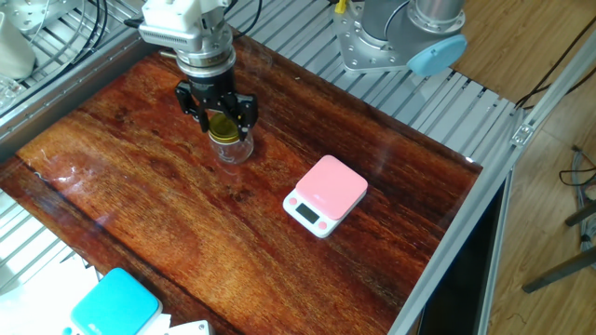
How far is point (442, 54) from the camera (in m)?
0.851
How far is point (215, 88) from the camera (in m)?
0.663
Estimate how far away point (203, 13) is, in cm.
57.5
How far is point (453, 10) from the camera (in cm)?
78.0
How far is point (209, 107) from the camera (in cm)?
73.0
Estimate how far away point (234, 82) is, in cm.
68.7
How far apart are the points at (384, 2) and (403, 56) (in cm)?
12.2
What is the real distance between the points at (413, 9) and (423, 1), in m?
0.042
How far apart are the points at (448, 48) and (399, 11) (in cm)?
13.4
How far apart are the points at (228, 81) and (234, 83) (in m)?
0.019
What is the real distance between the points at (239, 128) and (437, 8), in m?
0.419
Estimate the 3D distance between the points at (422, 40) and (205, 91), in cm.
44.3
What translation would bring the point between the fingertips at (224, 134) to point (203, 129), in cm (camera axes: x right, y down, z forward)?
-3.8, -0.8, -0.7
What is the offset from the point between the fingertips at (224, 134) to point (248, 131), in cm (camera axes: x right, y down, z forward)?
4.6, -0.3, -2.4
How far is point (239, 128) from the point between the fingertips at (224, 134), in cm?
5.5
